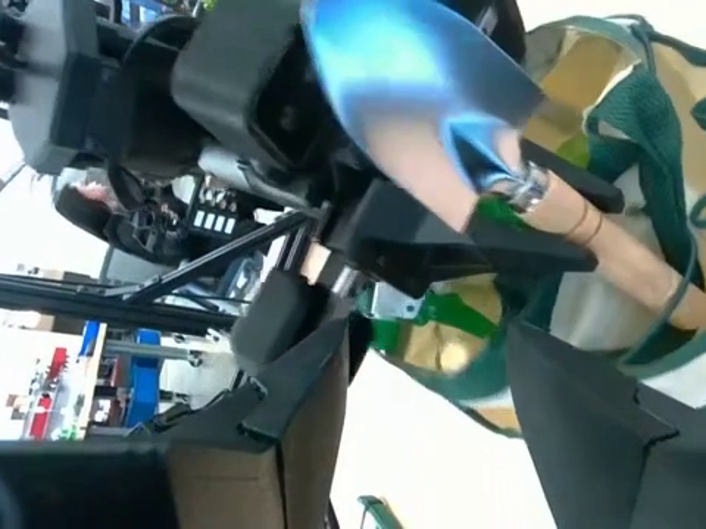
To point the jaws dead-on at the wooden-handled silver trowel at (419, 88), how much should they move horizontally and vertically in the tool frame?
left by 0.2 cm and up by 5.4 cm
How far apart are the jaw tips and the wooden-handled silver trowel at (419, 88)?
approx 6.6 cm
